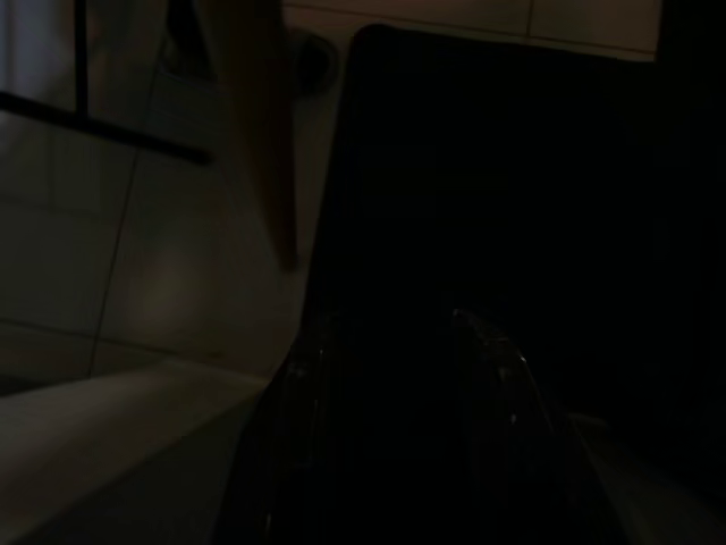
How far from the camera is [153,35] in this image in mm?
780

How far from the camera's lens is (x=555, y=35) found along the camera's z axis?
2.555ft

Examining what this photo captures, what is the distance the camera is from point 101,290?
2.430 feet

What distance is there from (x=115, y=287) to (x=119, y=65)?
1.268 ft

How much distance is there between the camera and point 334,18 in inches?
30.40

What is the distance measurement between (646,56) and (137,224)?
0.892 meters

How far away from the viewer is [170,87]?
767 mm

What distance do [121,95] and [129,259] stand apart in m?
0.285

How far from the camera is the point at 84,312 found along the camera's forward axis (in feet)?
2.412

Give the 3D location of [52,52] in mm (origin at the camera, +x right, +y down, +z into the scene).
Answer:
(-567, -391, 794)

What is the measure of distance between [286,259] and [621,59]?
64.5 centimetres

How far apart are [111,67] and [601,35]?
84.3cm

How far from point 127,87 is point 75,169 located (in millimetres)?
167

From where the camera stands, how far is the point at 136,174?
30.13 inches

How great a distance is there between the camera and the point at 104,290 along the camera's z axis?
0.740 m

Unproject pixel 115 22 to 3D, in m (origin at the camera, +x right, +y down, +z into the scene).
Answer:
(-0.454, -0.443, 0.791)

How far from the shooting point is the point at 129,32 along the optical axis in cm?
78.6

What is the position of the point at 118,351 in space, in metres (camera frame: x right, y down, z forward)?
(-0.406, 0.122, 0.721)
